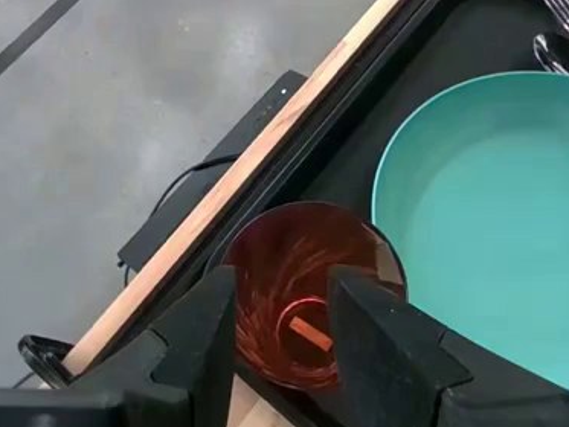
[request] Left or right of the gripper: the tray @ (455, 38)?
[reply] right
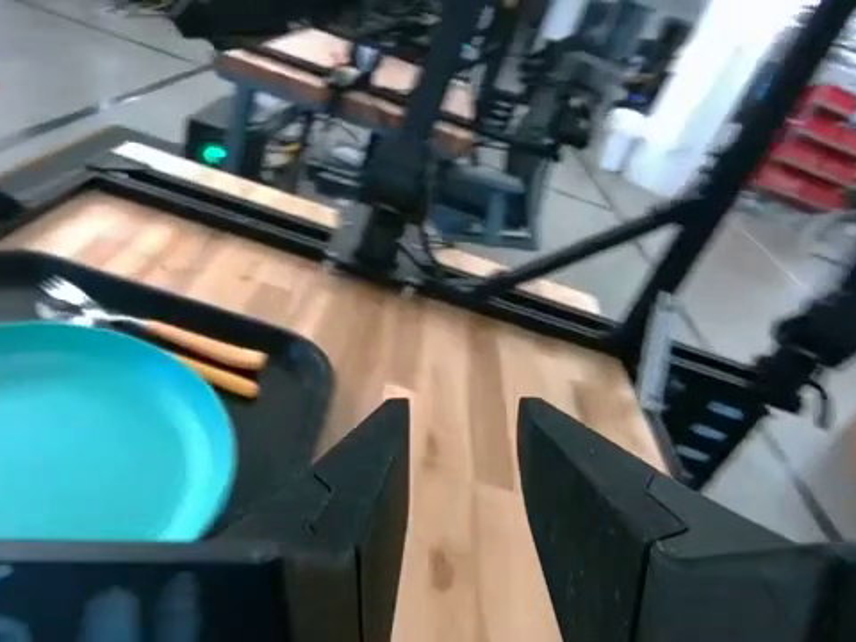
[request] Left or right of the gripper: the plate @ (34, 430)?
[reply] left
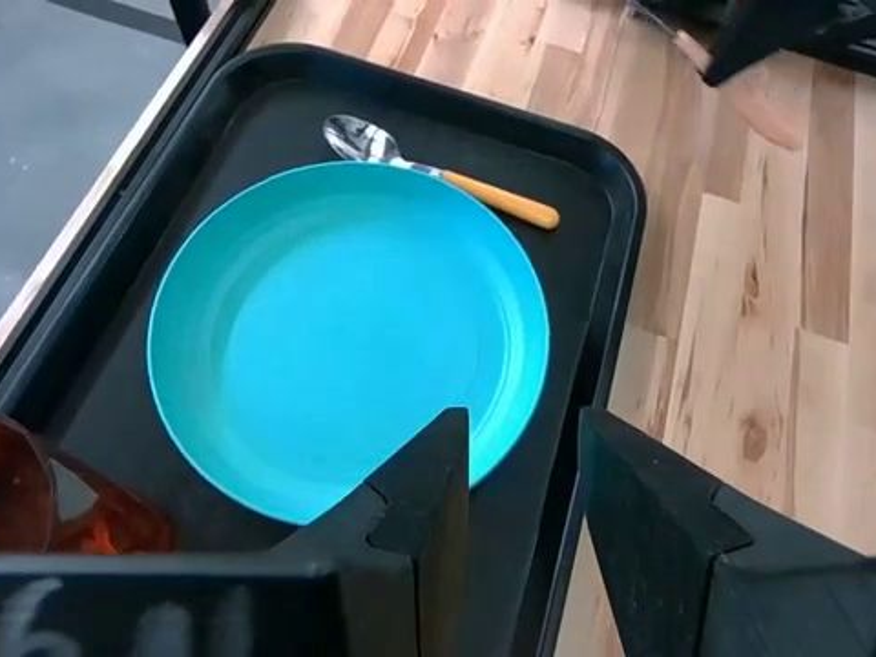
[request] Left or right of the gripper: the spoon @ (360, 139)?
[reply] left
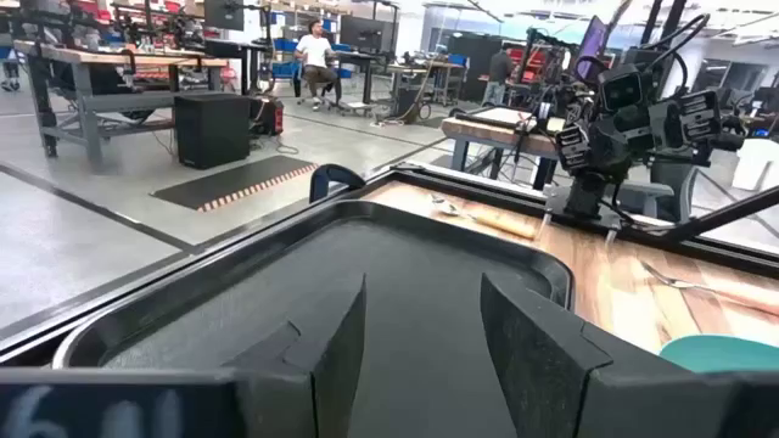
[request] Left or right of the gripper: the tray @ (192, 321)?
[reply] left
